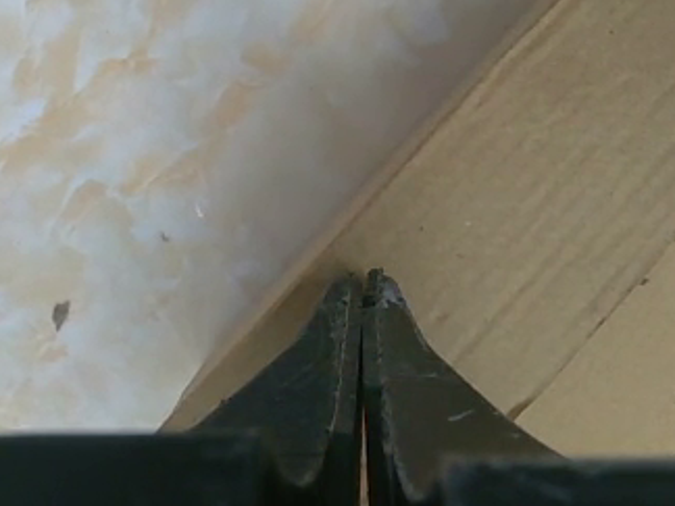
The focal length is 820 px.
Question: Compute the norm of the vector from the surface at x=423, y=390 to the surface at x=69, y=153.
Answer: ~169 mm

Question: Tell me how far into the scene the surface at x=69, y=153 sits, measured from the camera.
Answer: 232 mm.

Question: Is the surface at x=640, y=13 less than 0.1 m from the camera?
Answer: No.

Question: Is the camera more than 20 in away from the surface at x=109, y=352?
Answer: No.

